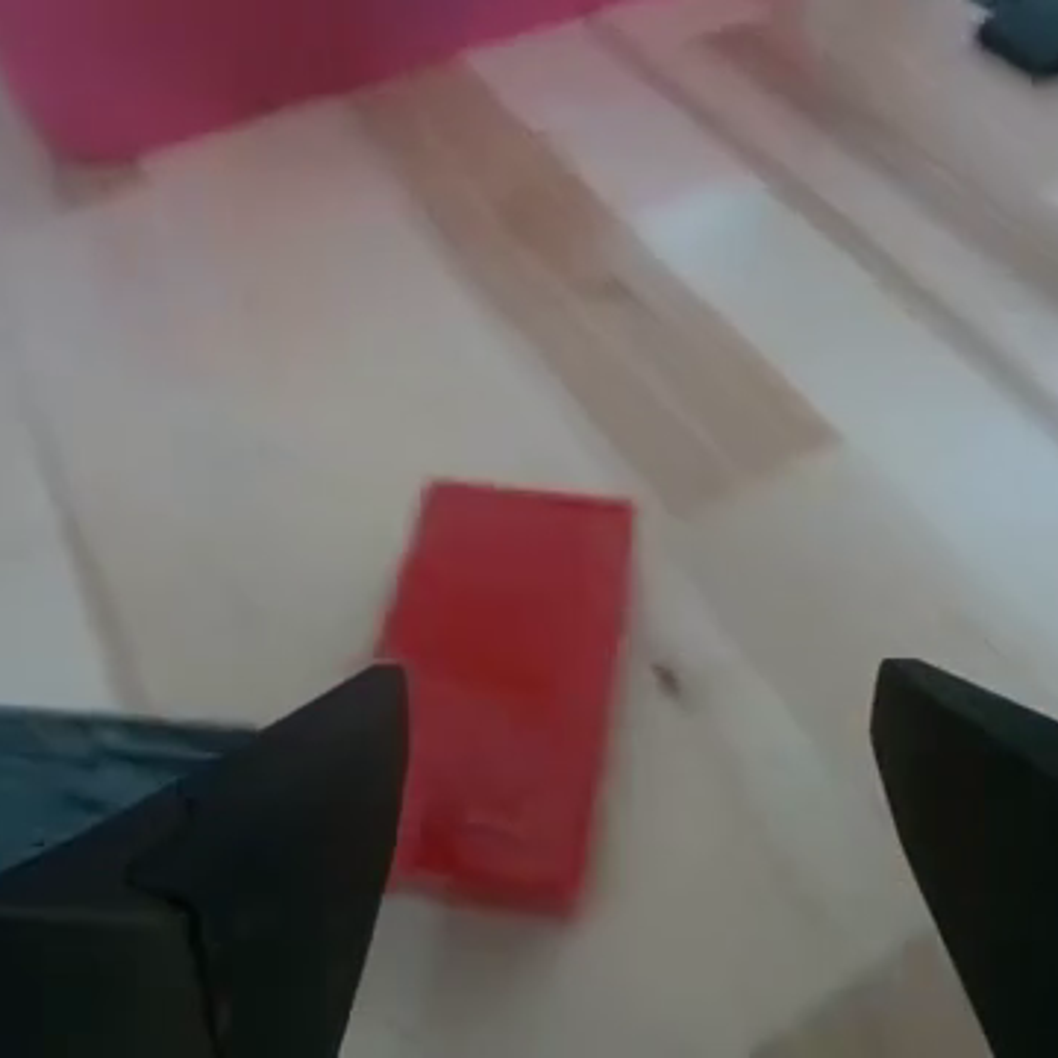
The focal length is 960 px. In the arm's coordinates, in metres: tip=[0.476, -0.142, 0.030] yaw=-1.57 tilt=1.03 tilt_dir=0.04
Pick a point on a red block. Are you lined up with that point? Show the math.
Red block: pixel (512, 697)
Where the gripper would land if lowered vertically: (652, 829)
Error right in the image ≈ -0.019 m
Error up in the image ≈ 0.014 m
Image right, in the arm's axes = (cos(yaw), sin(yaw)) = (cos(-1.57), sin(-1.57)) = (0.001, -1.000)
Image up, in the arm's axes = (-sin(yaw), cos(yaw)) = (1.000, 0.001)
Move = error right × image right + error up × image up = -0.019 × (0.001, -1.000) + 0.014 × (1.000, 0.001) = (0.014, 0.019) m
Goal = tip + move = (0.476, -0.142) + (0.014, 0.019) = (0.490, -0.123) m
Distance to move = √(0.014² + 0.019²) = 0.024 m
Lined up (within 0.02 m)? 0.024 ≥ 0.02, so no
